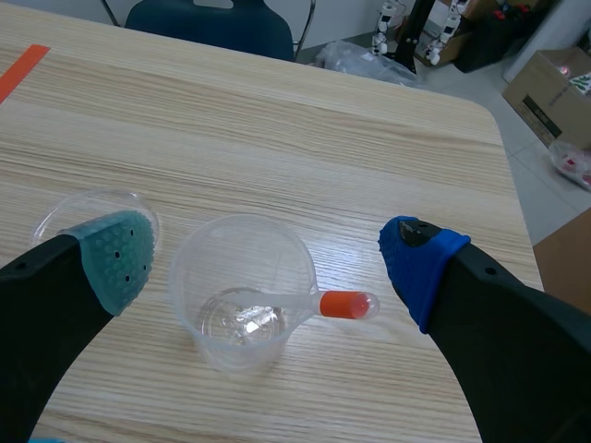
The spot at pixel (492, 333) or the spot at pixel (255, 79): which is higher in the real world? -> the spot at pixel (492, 333)
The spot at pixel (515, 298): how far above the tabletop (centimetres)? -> 20.8 centimetres
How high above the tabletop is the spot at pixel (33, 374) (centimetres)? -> 17.4 centimetres
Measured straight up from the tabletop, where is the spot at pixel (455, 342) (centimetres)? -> 18.1 centimetres
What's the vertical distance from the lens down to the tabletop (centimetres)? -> 27.1 centimetres
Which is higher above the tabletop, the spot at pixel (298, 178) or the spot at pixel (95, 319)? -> the spot at pixel (95, 319)
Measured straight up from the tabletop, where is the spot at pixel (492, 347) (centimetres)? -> 19.5 centimetres
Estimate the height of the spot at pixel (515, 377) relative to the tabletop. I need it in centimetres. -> 19.8 centimetres
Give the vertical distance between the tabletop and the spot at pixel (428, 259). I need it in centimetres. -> 18.6 centimetres
